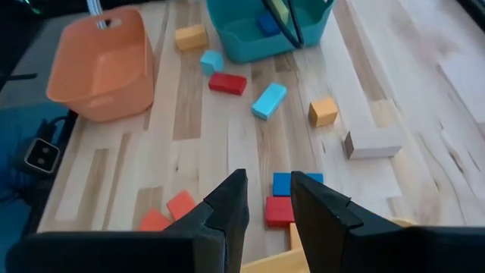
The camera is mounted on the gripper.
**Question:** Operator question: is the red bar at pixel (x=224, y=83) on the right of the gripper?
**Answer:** No

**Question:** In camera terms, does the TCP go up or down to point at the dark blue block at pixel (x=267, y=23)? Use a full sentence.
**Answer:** In this camera frame, the fingers aim at the dark blue block at pixel (x=267, y=23) once they move up.

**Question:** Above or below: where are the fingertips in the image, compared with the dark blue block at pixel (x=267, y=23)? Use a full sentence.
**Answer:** In the image, the fingertips are below the dark blue block at pixel (x=267, y=23).

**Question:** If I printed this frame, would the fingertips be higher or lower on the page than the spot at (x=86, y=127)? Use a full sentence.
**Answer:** The fingertips are lower in the frame.

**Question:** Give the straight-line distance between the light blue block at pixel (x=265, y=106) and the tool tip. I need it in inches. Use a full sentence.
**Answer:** From the end effector fingertips to the light blue block at pixel (x=265, y=106) it is 11in.

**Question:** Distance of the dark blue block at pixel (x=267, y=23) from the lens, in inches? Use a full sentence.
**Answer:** The dark blue block at pixel (x=267, y=23) has a depth from the camera of 19in.

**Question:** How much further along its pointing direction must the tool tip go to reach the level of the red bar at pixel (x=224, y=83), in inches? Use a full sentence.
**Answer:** To be level with the red bar at pixel (x=224, y=83), the gripper must still advance 13in.

